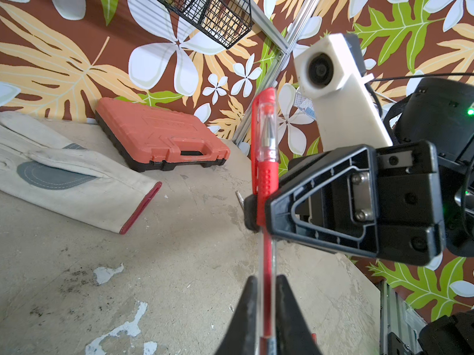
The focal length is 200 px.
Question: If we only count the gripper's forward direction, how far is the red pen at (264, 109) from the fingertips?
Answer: around 35 millimeters

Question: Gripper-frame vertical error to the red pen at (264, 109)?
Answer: up by 72 millimeters

